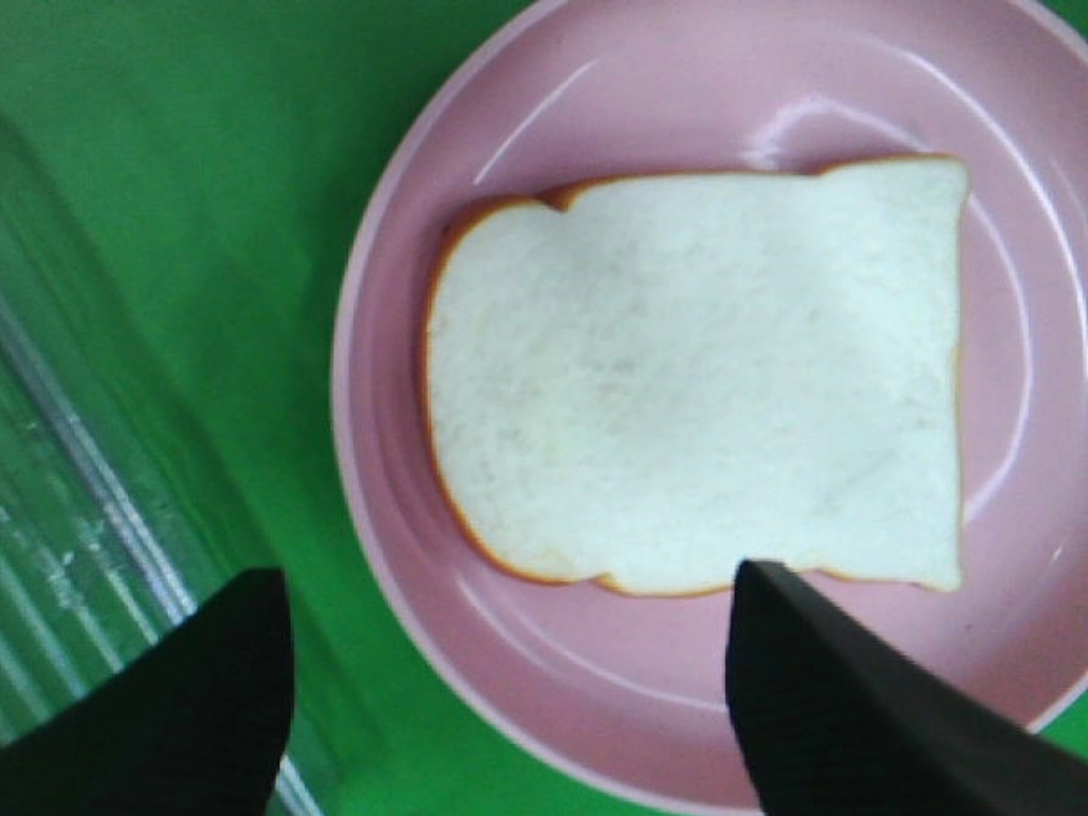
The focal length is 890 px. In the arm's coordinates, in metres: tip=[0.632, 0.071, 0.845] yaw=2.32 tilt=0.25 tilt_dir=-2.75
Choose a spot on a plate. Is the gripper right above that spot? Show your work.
Plate: pixel (601, 681)
Spot straight below the gripper: (467, 484)
Gap right in the picture: about 0.036 m
Gap up in the picture: about -0.054 m
Picture right, in the arm's axes = (cos(yaw), sin(yaw)) = (cos(2.32), sin(2.32)) = (-0.681, 0.732)
Picture up, in the arm's axes = (-sin(yaw), cos(yaw)) = (-0.732, -0.681)
Move = gap right * picture right + gap up * picture up = 0.036 * (-0.681, 0.732) + (-0.054) * (-0.732, -0.681) = (0.015, 0.063) m
Target = tip + move = (0.632, 0.071) + (0.015, 0.063) = (0.647, 0.134) m
Distance to move = sqrt(0.015^2 + 0.063^2) = 0.065 m
Lined up (within 0.02 m)? 0.065 >= 0.02, so no
